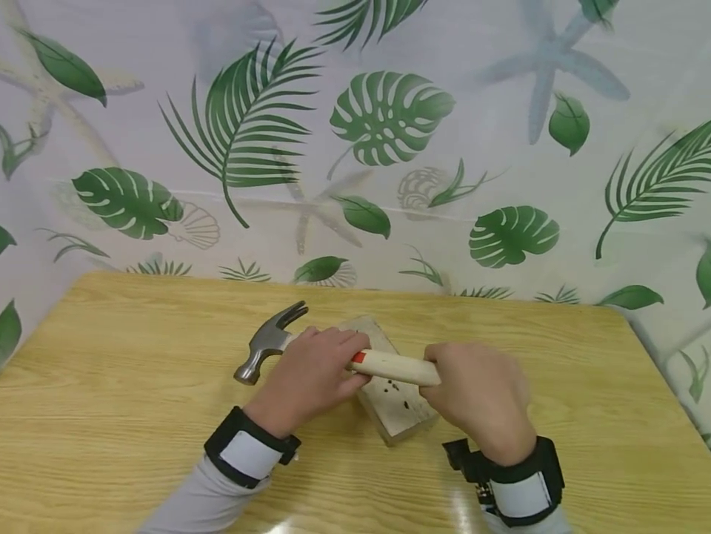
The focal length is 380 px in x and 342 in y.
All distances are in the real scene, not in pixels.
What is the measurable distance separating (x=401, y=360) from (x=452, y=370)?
0.231ft

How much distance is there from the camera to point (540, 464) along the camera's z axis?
0.306m

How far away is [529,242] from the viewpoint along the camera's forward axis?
60.6 centimetres

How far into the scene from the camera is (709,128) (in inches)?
18.30

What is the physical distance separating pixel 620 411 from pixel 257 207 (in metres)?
0.639

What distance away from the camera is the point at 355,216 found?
595 millimetres

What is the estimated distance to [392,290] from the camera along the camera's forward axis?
2.371 feet

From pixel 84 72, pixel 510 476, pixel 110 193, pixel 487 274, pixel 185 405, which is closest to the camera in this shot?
pixel 510 476

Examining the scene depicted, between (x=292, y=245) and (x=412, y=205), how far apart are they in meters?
0.213

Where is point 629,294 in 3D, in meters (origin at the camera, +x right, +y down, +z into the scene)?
(0.504, 0.055, 0.681)

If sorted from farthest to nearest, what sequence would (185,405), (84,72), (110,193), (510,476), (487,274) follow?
(487,274) → (110,193) → (185,405) → (84,72) → (510,476)

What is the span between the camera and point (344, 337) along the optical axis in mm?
432

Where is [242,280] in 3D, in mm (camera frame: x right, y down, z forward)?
(-207, 28, 719)

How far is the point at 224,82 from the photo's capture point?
0.447 m

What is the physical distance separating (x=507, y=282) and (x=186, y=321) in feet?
1.835

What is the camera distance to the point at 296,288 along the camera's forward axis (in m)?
0.718

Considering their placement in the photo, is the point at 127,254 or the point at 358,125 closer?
the point at 358,125

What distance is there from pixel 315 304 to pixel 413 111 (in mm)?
388

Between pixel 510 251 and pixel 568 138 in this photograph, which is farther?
pixel 510 251

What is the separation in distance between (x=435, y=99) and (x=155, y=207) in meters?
0.437

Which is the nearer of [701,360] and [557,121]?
[557,121]

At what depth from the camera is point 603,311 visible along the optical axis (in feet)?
2.343

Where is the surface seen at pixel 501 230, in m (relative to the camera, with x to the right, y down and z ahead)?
(0.231, -0.063, 0.594)
